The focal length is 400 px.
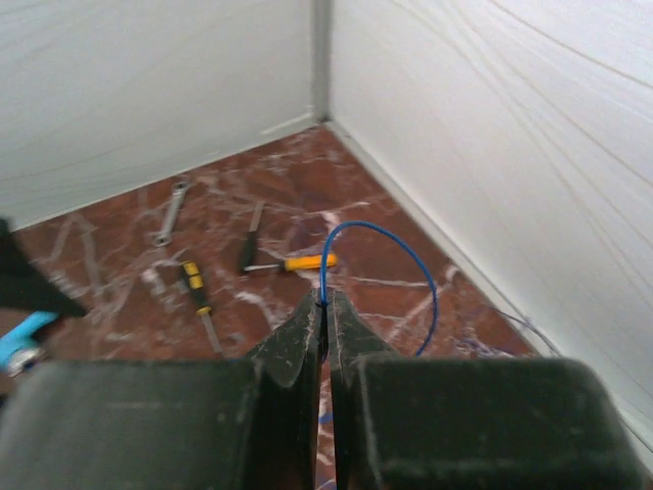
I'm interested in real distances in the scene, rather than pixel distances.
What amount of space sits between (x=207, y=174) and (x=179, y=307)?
0.885 ft

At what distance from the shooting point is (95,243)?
2.042 feet

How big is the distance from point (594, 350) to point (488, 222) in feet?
0.668

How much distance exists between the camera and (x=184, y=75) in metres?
0.651

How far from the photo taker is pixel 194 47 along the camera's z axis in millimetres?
629

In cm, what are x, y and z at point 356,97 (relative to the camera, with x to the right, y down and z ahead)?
(4.9, -27.2, 72.4)

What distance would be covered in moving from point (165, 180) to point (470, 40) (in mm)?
532

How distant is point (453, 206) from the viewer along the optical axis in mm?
610

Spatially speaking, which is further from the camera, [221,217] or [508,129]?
[221,217]

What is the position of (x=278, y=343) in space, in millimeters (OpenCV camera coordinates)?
(-12, 22, 92)

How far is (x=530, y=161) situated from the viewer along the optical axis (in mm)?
450

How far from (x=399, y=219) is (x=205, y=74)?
40.7 centimetres

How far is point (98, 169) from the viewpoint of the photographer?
2.250 feet

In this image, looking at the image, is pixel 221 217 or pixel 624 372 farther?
pixel 221 217

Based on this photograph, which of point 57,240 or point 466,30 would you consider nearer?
point 466,30

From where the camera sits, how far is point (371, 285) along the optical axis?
58.5 cm

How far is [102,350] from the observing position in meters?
0.519
